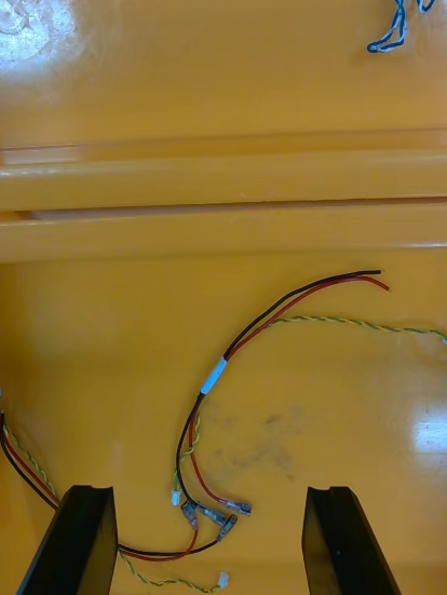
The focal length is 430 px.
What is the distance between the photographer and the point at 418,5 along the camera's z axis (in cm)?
16.9

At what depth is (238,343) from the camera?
0.742ft

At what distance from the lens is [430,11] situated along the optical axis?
0.170 metres

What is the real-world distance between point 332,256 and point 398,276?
3.5 centimetres

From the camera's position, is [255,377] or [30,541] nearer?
[255,377]

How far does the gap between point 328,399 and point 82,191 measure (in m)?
0.169

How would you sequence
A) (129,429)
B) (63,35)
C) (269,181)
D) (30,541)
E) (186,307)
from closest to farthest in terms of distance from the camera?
1. (269,181)
2. (63,35)
3. (186,307)
4. (129,429)
5. (30,541)

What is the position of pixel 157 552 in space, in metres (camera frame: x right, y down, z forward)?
(-0.044, 0.170, 0.283)

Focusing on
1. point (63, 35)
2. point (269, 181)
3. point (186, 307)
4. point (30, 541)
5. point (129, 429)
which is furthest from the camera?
point (30, 541)

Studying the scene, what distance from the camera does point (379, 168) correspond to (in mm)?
131

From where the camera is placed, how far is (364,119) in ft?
0.607

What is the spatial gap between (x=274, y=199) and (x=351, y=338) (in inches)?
4.47

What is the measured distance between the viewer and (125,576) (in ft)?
0.961

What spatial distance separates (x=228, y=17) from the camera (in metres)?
0.173

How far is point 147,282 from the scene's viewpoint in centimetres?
21.7

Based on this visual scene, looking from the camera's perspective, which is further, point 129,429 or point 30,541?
point 30,541

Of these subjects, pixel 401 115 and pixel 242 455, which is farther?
pixel 242 455

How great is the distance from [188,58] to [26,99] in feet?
0.248

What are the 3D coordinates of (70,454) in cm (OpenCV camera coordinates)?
(-9.3, 9.6, 25.8)

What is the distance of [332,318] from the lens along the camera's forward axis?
0.219 meters

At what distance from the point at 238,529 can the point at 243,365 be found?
0.393 ft

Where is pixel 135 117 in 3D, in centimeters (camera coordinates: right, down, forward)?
(-3.9, -8.1, 18.9)

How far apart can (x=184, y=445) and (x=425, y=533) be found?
16.3cm
